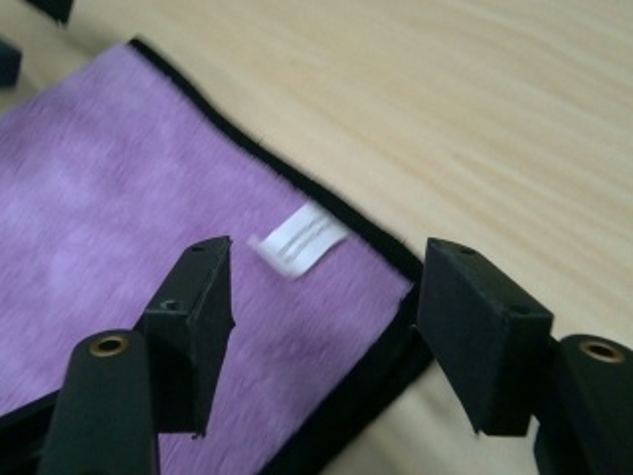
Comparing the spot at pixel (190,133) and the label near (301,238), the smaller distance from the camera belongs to the label near (301,238).
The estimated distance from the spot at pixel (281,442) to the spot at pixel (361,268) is 59 mm.
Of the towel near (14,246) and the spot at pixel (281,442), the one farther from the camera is the towel near (14,246).
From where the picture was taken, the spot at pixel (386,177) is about 180 mm away.
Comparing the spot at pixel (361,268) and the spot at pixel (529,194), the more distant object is the spot at pixel (529,194).
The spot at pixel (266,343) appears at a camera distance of 133 mm.
